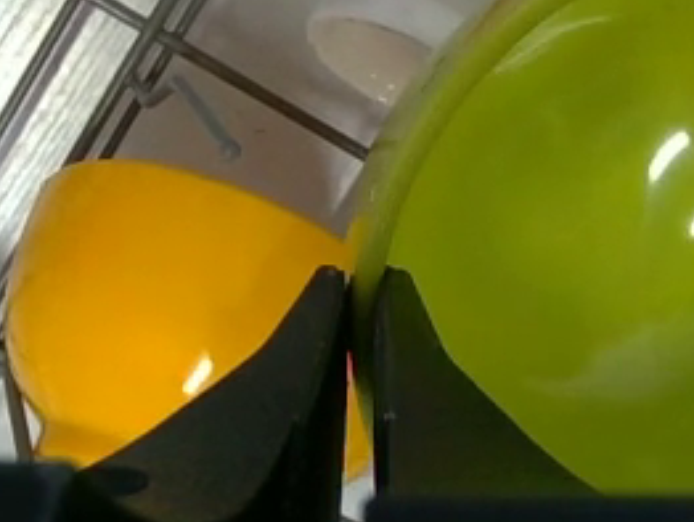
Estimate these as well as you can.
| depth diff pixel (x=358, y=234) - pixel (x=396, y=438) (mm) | 58 |
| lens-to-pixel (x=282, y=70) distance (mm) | 316 |
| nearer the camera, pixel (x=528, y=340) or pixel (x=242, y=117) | pixel (x=528, y=340) |
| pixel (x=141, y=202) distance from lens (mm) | 228 |
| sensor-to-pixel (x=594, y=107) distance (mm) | 181 |
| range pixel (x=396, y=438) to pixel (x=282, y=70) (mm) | 241 |
